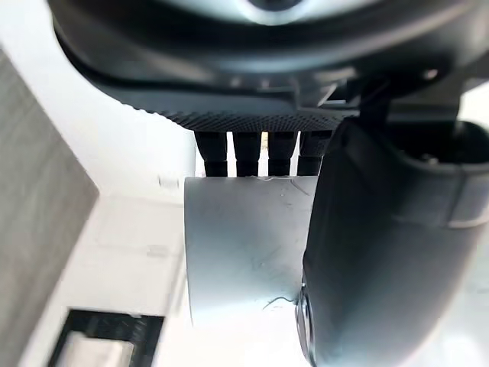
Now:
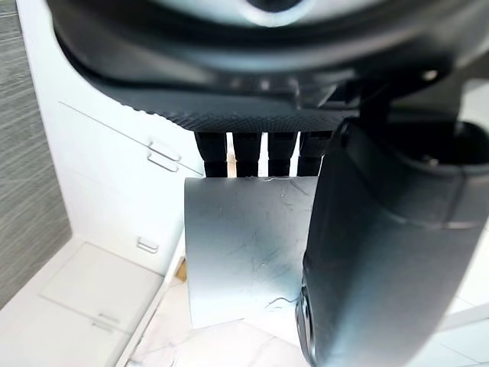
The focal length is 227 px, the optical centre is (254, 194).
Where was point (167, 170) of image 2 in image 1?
hidden
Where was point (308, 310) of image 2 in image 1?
on the gripper
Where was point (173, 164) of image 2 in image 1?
hidden
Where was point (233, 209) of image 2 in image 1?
moved
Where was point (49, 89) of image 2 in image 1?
[24, 47]
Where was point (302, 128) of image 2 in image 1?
on the gripper
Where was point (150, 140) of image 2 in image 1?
hidden
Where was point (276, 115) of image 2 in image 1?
on the gripper
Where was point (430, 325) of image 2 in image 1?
on the gripper
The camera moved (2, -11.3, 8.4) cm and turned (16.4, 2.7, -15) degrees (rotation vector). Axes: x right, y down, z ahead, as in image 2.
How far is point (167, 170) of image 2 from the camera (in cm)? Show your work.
In image 1: hidden, so can't triangulate
Depth by eye ≈ 105.3 cm
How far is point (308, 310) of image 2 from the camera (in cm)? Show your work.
In image 1: it moves with the camera, so can't triangulate
Depth by eye ≈ 7.6 cm
